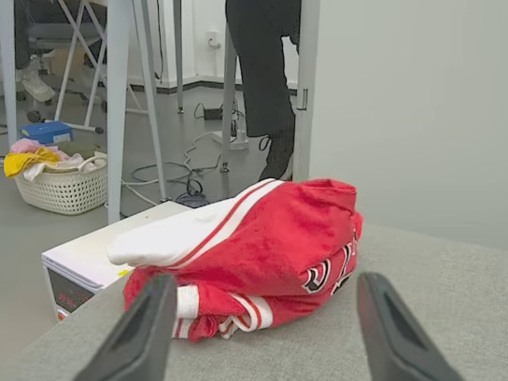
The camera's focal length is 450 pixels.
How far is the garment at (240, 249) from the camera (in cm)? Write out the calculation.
True span ~ 10.0 cm
Edge pixels: (222, 200), (269, 328)
Span in the image = sqrt((269 - 222)**2 + (328 - 200)**2) = 136 px
Depth = focal length * true span / span in the image = 450 * 10.0 / 136 = 33.1 cm
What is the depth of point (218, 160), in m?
1.917
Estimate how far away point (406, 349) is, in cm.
8.2
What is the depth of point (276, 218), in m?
0.316
